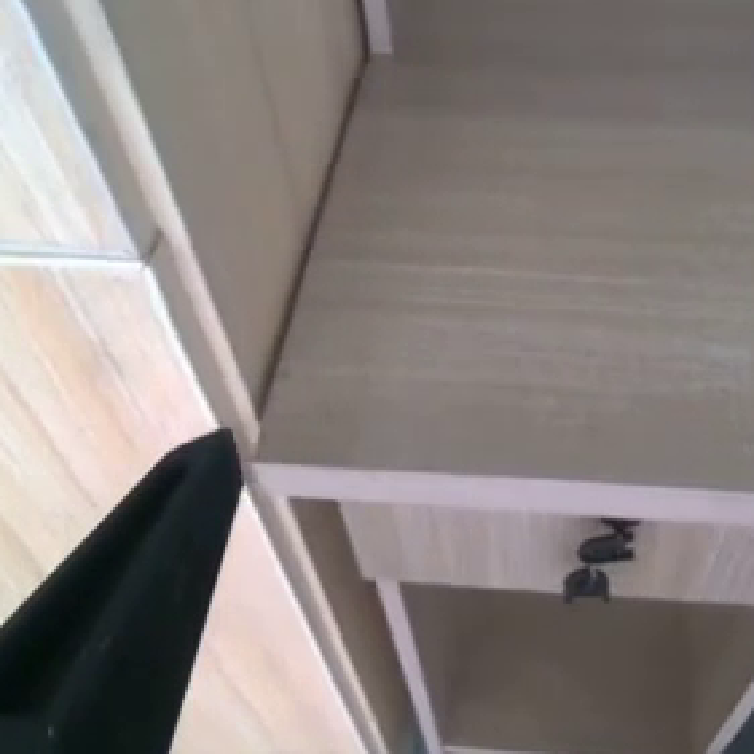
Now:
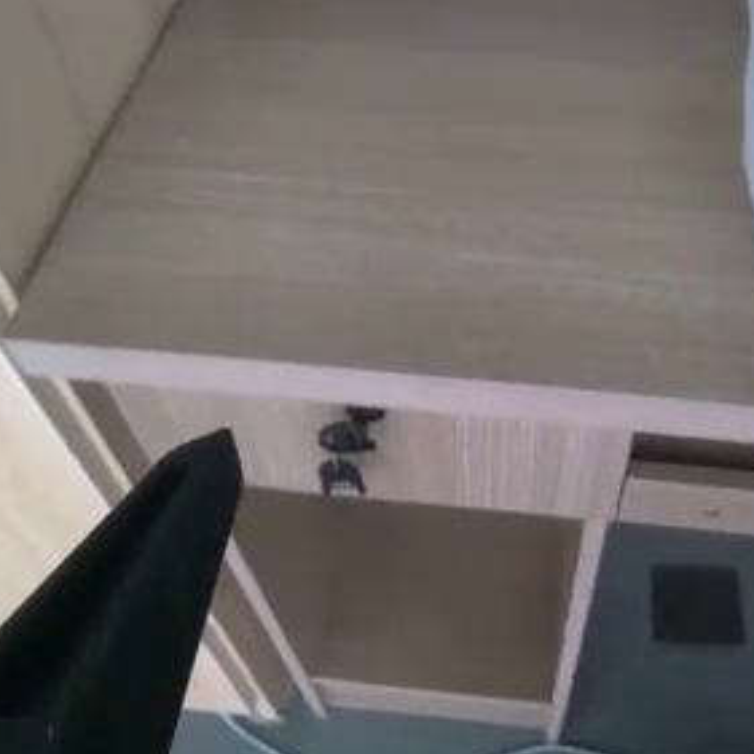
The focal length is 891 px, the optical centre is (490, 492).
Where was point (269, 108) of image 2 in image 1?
[479, 193]
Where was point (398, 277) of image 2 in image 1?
[659, 379]
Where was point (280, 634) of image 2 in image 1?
[429, 710]
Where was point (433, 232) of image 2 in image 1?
[682, 326]
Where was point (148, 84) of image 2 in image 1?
[347, 170]
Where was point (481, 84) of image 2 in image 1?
[692, 158]
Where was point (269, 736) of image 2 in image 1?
out of view
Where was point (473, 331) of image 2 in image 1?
[753, 438]
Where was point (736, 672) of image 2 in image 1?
out of view
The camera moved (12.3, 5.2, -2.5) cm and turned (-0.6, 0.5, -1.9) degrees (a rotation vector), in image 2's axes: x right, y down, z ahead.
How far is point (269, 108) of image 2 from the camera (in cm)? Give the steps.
Match in image 1: (479, 193)
Lens distortion: small
Corrected for the turn = (479, 193) rotated by (0.6, -0.5, 1.9) degrees = (481, 182)
Parallax in x = 481 - 269 = 212 px
Pixels from centre = 481 - 490 = -9 px
Depth = (focal length * move right - pixels from centre * move ahead) / parallax = (891 * 12.3 - (-9) * (-2.5)) / 212 = (10959.3 - 22.5) / 212 = 10936.8 / 212 = 51.6 cm
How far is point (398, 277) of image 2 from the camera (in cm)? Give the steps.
Match in image 1: (659, 379)
Lens distortion: small
Corrected for the turn = (659, 379) rotated by (0.6, -0.5, 1.9) degrees = (655, 375)
Parallax in x = 655 - 398 = 257 px
Pixels from centre = 655 - 490 = 165 px
Depth = (focal length * move right - pixels from centre * move ahead) / parallax = (891 * 12.3 - 165 * (-2.5)) / 257 = (10959.3 - (-412.5)) / 257 = 11371.8 / 257 = 44.2 cm
